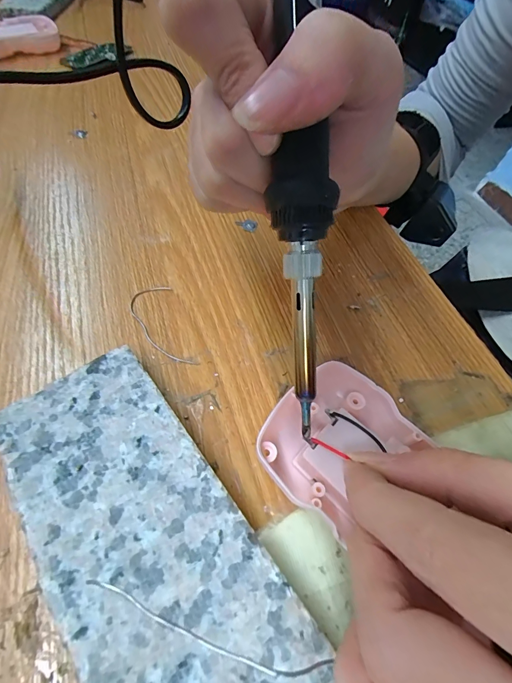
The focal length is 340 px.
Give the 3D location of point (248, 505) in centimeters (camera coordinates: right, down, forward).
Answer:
(-0.3, 5.9, 13.2)

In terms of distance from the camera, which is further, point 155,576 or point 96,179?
point 96,179

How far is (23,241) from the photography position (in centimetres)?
18.7

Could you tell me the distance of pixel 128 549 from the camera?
108 mm

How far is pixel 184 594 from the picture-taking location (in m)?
0.104

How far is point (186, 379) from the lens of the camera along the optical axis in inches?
6.06

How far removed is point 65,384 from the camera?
131mm

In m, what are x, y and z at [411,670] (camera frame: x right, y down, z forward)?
(0.030, 0.064, 0.075)

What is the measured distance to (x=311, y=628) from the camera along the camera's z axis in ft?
0.342

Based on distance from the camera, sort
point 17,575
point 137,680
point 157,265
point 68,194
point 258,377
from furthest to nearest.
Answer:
point 68,194 → point 157,265 → point 258,377 → point 17,575 → point 137,680

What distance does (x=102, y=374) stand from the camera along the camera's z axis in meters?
0.135

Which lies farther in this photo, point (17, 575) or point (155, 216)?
point (155, 216)

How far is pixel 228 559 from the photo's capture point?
0.360 feet

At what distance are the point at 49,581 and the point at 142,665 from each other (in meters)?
0.034

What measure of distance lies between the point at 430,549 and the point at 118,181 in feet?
0.810

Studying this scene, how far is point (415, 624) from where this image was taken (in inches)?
3.12

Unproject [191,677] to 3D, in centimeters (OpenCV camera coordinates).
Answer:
(-1.7, 8.6, 9.6)

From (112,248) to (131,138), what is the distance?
119 millimetres

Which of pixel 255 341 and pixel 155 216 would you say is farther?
pixel 155 216

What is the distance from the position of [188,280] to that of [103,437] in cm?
9.2

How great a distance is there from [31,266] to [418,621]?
211mm

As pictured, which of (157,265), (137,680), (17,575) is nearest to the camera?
(137,680)
